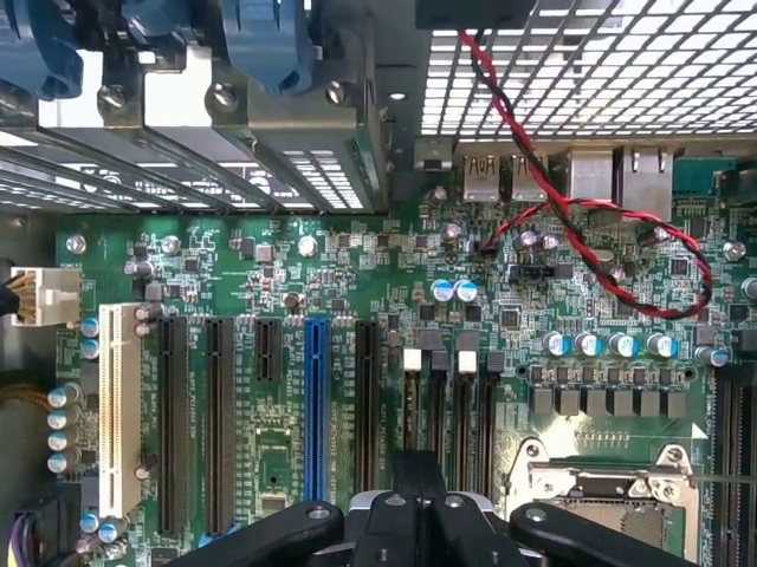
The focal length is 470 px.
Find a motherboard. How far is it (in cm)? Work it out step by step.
Position in the image: (256, 360)
Opposite edges: (56, 372), (713, 369)
Apparent size = √((713 - 56)² + (372 - 369)²) = 657 px
True size ≈ 27.5 cm
Distance from the camera = focal length · true size / apparent size = 470 · 27.5 / 657 = 19.7 cm
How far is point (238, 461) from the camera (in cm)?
19.8
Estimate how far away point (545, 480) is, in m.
0.185
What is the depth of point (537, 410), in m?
0.183
